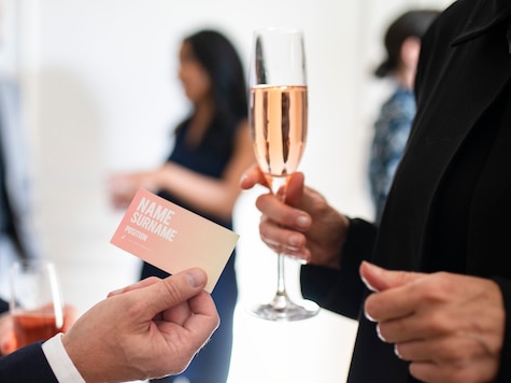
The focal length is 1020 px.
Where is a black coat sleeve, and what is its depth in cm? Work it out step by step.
Position in the image: (343, 279)
Opposite edges: (324, 307), (369, 223)
Size in pixels = √((369 - 324)² + (307 - 223)²) = 95 px
True size ≈ 8.8 cm
Depth = focal length × true size / size in pixels = 1020 × 8.8 / 95 = 94.5 cm
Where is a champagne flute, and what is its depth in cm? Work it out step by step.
Position in the image: (279, 133)
Opposite edges: (277, 28), (283, 318)
Size in pixels = √((283 - 277)² + (318 - 28)²) = 290 px
True size ≈ 24.9 cm
Depth = focal length × true size / size in pixels = 1020 × 24.9 / 290 = 87.6 cm
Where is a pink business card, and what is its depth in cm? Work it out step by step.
Position in the image: (173, 237)
Opposite edges: (123, 217), (228, 257)
Size in pixels = √((228 - 123)² + (257 - 217)²) = 112 px
True size ≈ 8.1 cm
Depth = focal length × true size / size in pixels = 1020 × 8.1 / 112 = 73.8 cm
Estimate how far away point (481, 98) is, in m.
0.77
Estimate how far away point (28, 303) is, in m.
0.96
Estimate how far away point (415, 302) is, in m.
0.65
